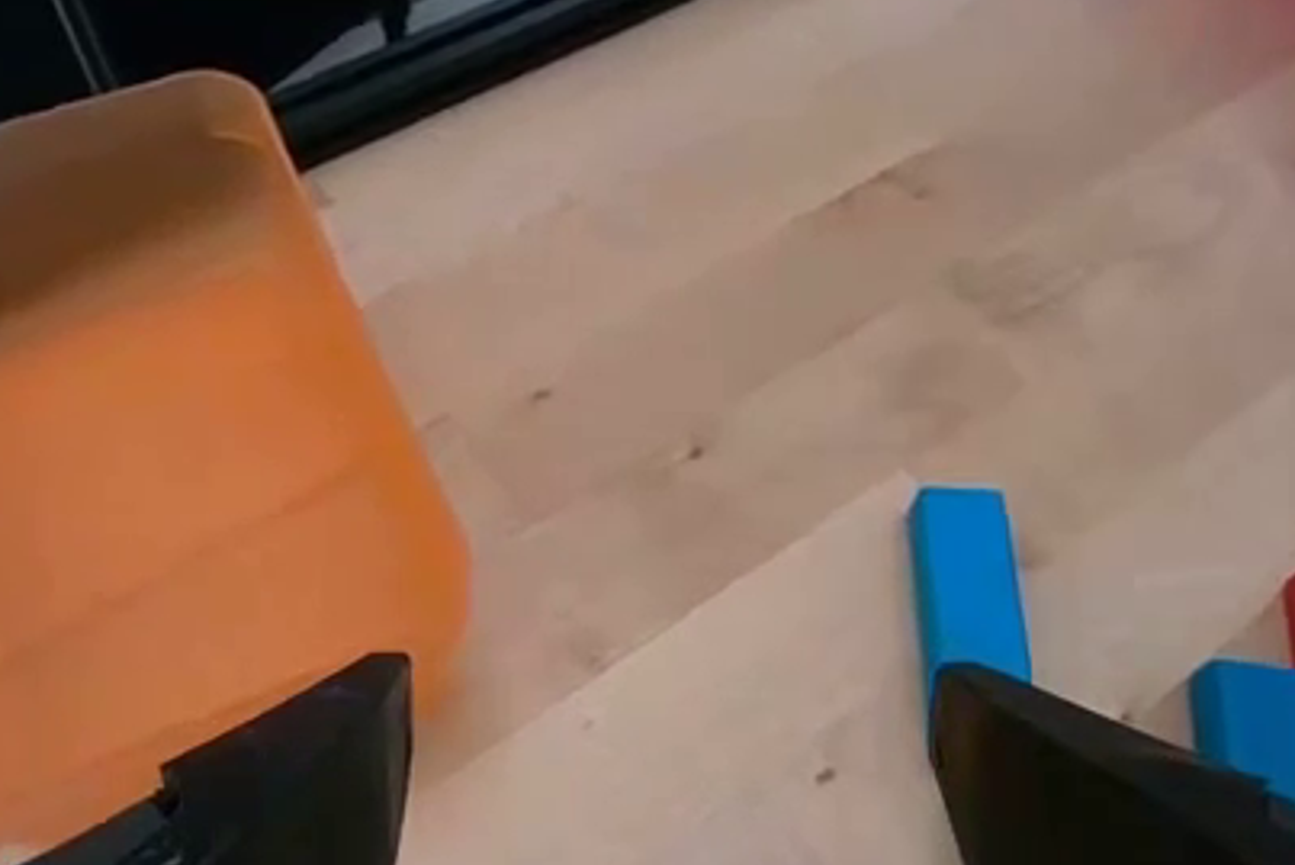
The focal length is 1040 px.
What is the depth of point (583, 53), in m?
0.395
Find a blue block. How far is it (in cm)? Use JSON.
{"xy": [972, 596], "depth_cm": 28.0}
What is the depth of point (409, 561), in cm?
29.1
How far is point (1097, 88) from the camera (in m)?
0.397
